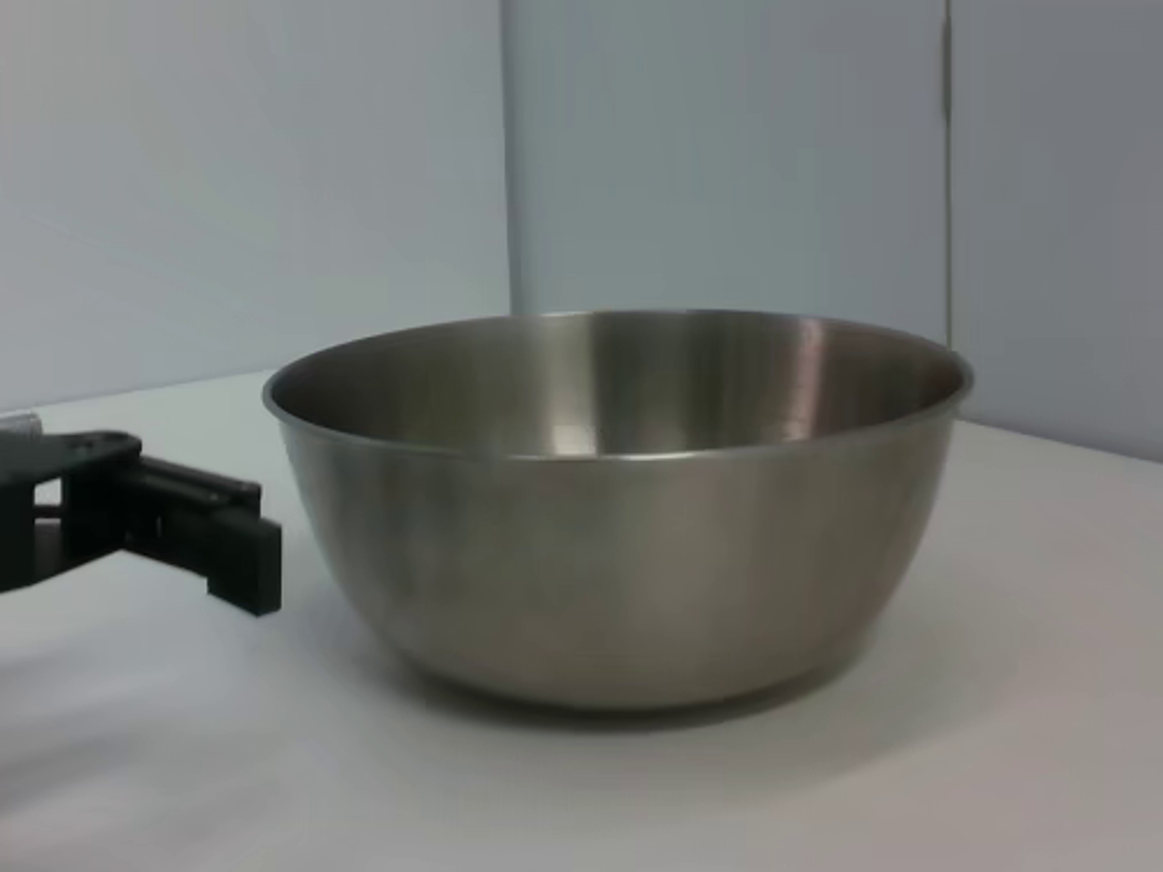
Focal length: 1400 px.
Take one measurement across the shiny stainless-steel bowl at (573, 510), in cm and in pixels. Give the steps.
True size ~ 17.6 cm
Edges: (308, 510), (929, 510)
Size in the image = 929 - 308 = 621 px
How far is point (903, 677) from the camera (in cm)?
42.0
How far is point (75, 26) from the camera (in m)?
0.831
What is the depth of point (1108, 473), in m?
0.611
